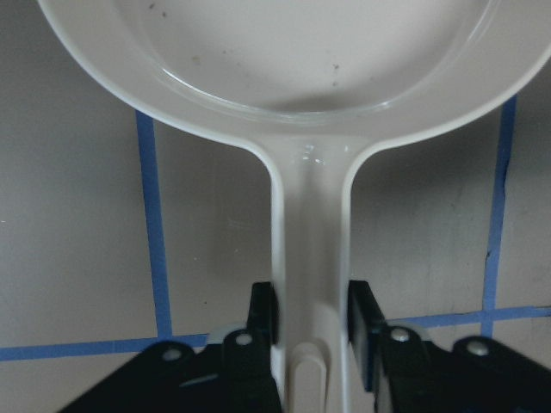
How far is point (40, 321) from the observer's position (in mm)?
267

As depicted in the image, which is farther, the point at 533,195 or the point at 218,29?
the point at 533,195

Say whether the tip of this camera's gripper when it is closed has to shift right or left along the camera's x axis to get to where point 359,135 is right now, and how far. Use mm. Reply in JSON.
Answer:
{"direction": "right", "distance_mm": 19}

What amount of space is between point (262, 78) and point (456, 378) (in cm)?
15.4

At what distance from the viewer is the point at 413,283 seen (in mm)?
294

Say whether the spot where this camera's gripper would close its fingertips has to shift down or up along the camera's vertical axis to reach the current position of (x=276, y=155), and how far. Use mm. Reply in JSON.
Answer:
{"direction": "up", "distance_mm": 58}

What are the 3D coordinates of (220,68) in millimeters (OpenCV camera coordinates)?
(-30, -67, 196)

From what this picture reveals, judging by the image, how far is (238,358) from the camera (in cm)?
10.0

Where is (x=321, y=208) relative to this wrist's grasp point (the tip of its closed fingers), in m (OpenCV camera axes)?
(0.004, -0.037, 0.001)

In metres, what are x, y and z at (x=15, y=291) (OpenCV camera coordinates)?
(-0.173, 0.056, 0.260)

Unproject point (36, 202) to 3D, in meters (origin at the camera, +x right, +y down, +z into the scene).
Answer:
(-0.153, -0.002, 0.250)

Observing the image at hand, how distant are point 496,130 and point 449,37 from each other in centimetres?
10.6

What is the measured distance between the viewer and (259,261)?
0.276m

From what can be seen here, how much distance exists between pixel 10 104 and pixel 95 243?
0.096 m

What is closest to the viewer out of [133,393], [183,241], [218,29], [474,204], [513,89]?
[133,393]

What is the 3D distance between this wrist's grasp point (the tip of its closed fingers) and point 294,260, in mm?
18

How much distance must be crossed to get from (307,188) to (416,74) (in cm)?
9.3

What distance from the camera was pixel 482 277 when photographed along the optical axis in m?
0.300

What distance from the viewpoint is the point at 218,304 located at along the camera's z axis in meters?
0.279

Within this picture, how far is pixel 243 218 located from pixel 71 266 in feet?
0.377

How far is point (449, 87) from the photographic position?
0.189 metres

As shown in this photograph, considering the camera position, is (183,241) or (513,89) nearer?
(513,89)

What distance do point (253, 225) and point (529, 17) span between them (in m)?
0.186

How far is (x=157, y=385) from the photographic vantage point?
9.2 centimetres

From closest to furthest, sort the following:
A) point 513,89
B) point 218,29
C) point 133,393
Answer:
point 133,393
point 513,89
point 218,29

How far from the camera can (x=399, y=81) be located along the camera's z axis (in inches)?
8.00

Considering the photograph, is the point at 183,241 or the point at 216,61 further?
the point at 183,241
